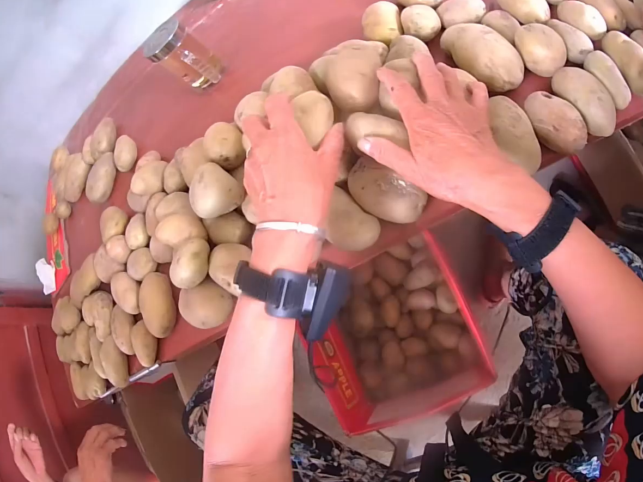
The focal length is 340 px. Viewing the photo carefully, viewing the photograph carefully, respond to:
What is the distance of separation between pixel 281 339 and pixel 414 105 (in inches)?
8.31

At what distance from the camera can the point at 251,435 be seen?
220mm

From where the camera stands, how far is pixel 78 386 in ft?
1.637

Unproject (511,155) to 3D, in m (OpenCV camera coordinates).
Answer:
(0.183, -0.089, 0.285)

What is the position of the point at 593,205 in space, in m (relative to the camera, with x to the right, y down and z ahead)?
(0.595, -0.094, 0.561)

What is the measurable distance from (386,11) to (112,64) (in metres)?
0.749

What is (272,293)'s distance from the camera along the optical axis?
0.782 feet

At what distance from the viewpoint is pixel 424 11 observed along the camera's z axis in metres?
0.337

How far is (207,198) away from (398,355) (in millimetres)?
494

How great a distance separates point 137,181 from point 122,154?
0.135 meters

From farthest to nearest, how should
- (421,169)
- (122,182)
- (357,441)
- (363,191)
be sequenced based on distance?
(357,441) > (122,182) > (363,191) > (421,169)

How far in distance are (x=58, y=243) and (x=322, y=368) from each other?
712mm

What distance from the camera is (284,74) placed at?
0.331m

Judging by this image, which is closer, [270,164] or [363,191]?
[270,164]

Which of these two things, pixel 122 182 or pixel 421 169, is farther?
pixel 122 182

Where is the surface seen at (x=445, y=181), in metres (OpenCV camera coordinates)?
(0.091, -0.046, 0.236)

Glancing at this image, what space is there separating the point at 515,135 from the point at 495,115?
3.2 centimetres

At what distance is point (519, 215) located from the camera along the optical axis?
202 millimetres

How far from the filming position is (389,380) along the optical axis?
0.637 m

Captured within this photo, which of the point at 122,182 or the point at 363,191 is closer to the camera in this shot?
the point at 363,191

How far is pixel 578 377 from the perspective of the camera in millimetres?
220

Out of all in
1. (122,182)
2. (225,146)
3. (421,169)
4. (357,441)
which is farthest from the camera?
(357,441)

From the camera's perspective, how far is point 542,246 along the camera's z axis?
0.194 m
